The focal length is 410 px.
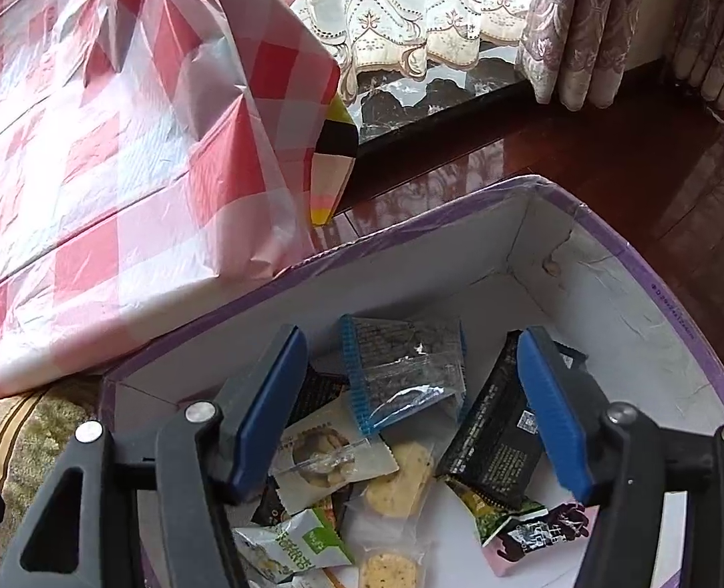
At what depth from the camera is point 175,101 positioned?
233mm

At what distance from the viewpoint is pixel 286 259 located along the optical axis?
0.719ft

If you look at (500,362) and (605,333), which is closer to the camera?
(605,333)

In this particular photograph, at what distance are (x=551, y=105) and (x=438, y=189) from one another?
0.457 meters

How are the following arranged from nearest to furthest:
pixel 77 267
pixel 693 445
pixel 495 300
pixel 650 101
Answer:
pixel 693 445
pixel 77 267
pixel 495 300
pixel 650 101

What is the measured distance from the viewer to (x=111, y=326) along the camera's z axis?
0.187 meters

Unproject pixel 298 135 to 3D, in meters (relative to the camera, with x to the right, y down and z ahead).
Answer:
(-0.074, -0.176, 0.436)

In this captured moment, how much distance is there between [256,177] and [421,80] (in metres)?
0.887

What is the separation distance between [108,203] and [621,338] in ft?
1.132

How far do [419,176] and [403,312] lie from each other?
0.780m

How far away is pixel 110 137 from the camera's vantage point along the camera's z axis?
0.852 ft

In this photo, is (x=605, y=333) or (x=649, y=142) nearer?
(x=605, y=333)

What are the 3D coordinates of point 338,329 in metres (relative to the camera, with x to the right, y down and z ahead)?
(-0.017, 0.025, 0.288)

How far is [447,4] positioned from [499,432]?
36.74 inches

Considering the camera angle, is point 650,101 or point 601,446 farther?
point 650,101

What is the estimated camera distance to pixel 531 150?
3.347ft

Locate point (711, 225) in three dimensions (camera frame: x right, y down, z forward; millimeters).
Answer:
(996, -155, 856)

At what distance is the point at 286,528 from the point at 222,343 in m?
0.124

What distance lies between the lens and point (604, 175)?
37.94 inches

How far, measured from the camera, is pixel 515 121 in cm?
106.4

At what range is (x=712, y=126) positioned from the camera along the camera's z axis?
1.000 meters

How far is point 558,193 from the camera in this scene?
218 mm

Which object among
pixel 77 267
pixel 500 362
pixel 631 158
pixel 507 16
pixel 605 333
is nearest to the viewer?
pixel 77 267
